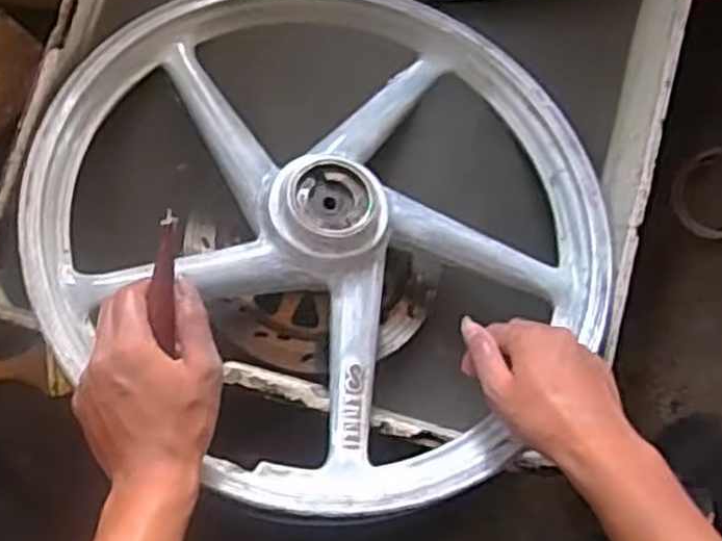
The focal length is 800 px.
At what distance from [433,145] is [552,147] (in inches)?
3.92

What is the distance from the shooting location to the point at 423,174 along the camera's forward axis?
27.42 inches

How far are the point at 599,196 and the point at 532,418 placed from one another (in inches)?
9.01

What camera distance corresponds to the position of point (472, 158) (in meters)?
0.696

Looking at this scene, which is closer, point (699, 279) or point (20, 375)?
point (20, 375)

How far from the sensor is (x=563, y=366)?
512mm

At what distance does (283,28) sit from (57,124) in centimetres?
21.3

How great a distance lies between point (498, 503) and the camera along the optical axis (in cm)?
72.6

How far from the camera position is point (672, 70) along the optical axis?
0.652 meters

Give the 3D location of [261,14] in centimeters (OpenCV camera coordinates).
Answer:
(-8.7, -22.1, 68.0)

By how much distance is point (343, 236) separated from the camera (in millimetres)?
584

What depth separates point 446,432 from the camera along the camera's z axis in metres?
0.611

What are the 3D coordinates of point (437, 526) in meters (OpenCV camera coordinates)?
(0.067, 0.229, 0.721)

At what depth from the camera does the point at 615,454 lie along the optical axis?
1.531 ft

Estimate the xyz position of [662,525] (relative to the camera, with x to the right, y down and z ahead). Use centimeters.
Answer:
(15.8, 13.5, 43.5)

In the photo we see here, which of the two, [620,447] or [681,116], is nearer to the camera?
[620,447]

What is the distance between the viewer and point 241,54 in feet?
2.232

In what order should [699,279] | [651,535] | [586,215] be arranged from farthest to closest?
1. [699,279]
2. [586,215]
3. [651,535]

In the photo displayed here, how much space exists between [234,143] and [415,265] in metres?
0.183

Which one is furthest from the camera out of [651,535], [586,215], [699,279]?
[699,279]

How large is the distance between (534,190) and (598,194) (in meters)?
0.052

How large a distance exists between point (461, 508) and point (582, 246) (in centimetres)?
26.1
